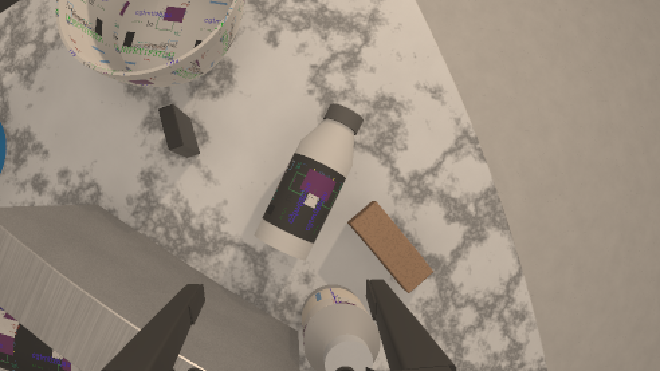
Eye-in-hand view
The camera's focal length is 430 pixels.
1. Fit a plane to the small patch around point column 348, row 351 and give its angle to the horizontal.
0°
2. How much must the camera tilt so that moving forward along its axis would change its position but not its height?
85°
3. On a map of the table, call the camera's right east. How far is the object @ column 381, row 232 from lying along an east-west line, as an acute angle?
49°
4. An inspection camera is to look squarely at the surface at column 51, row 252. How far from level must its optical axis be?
0°
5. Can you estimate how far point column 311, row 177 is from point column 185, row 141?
10 centimetres
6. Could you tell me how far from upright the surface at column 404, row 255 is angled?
90°
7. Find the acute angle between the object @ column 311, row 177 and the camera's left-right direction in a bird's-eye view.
64°
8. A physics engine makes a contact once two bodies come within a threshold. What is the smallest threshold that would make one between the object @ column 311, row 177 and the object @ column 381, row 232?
2 centimetres
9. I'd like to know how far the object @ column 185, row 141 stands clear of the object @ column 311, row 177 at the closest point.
7 centimetres
